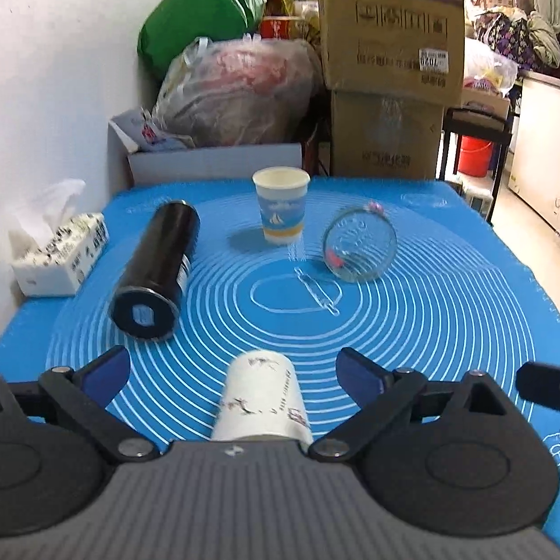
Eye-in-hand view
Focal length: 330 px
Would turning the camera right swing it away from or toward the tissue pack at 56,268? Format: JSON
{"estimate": "away from"}
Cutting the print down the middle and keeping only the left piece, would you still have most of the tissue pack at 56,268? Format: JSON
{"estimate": "yes"}
